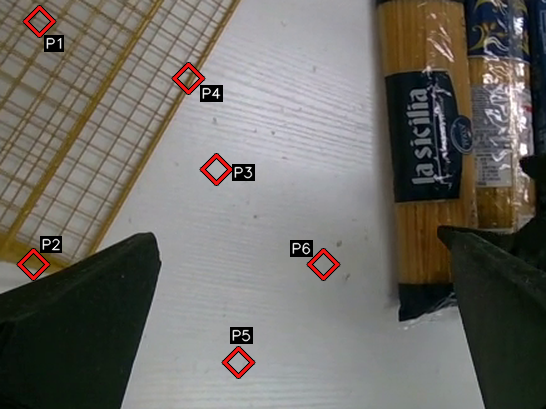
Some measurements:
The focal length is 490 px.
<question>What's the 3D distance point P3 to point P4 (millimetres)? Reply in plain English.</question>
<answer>I get 66 millimeters.</answer>
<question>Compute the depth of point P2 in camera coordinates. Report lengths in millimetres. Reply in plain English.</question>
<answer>301 millimeters.</answer>
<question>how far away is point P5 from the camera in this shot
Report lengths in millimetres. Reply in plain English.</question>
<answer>That's 351 millimeters.</answer>
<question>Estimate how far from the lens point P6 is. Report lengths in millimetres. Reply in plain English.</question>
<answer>Its depth is about 376 millimeters.</answer>
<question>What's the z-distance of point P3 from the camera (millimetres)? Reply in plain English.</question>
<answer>The camera is 349 millimeters from point P3.</answer>
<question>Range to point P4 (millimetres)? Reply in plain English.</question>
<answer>The camera is 343 millimeters from point P4.</answer>
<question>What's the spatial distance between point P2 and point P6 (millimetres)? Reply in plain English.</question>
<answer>It comes to 194 millimeters.</answer>
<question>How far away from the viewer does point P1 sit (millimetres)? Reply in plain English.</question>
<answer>Roughly 314 millimeters.</answer>
